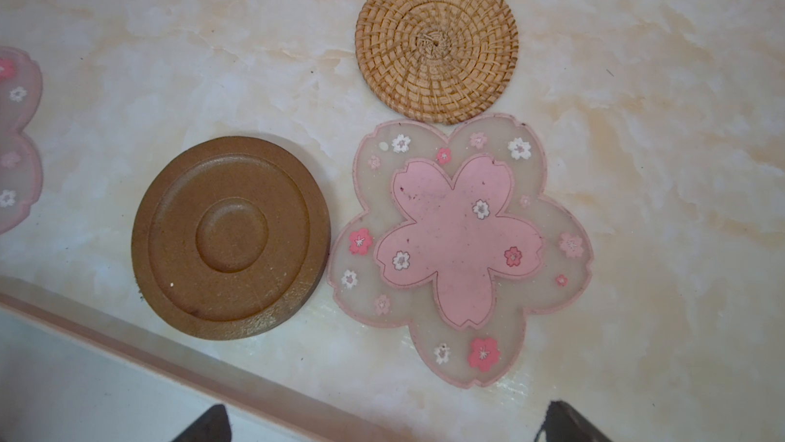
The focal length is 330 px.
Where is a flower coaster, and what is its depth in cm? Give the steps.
Position in the image: (462, 253)
Edge pixels: (354, 164), (564, 306)
Size in pixels = √((564 − 354)² + (306 − 164)²) = 254 px
True size ≈ 14.8 cm
Depth = focal length × true size ÷ size in pixels = 330 × 14.8 ÷ 254 = 19.2 cm
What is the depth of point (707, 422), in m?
0.179
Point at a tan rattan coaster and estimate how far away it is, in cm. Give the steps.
Position in the image: (436, 39)
Edge pixels: (364, 6), (509, 79)
Size in pixels = √((509 − 364)² + (79 − 6)²) = 162 px
True size ≈ 10.7 cm
Depth = focal length × true size ÷ size in pixels = 330 × 10.7 ÷ 162 = 21.8 cm
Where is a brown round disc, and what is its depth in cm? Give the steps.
Position in the image: (232, 225)
Edge pixels: (230, 137), (230, 338)
Size in pixels = 338 − 137 = 201 px
True size ≈ 10.9 cm
Depth = focal length × true size ÷ size in pixels = 330 × 10.9 ÷ 201 = 17.9 cm
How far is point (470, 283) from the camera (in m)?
0.192
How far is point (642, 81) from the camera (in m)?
0.221
